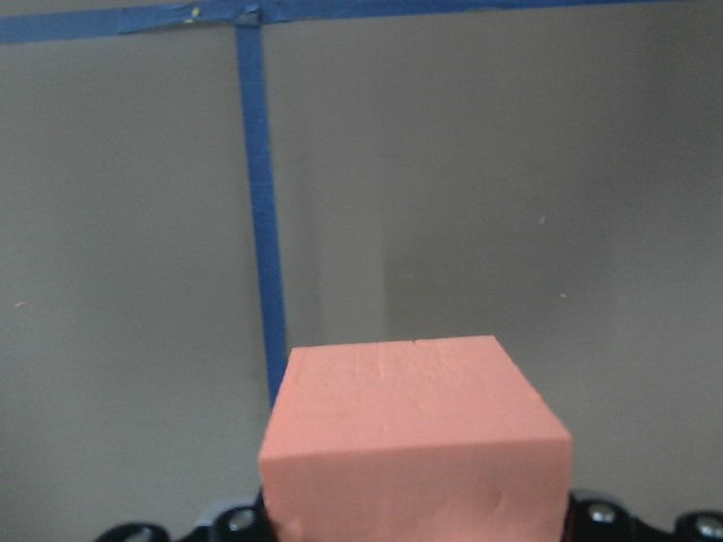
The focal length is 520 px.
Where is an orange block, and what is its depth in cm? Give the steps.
Pixel: (410, 440)
Edge pixels: (264, 439), (571, 439)
Span in the image = 571 - 264 = 307 px
Physical span ~ 6.4 cm
Depth = focal length * physical span / span in the image = 520 * 6.4 / 307 = 10.8 cm
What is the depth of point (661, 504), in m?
0.232
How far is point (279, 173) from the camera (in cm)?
20.7
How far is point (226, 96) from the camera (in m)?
0.202
